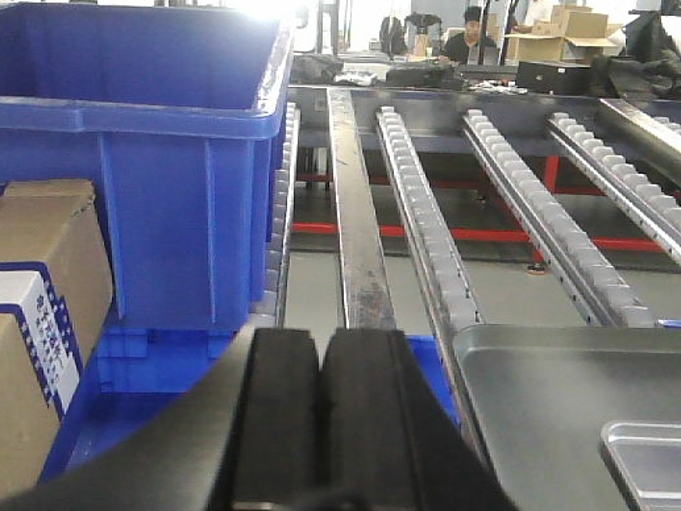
Depth comparison of the blue box at (100, 145) and the spot at (356, 403): the farther is the blue box at (100, 145).
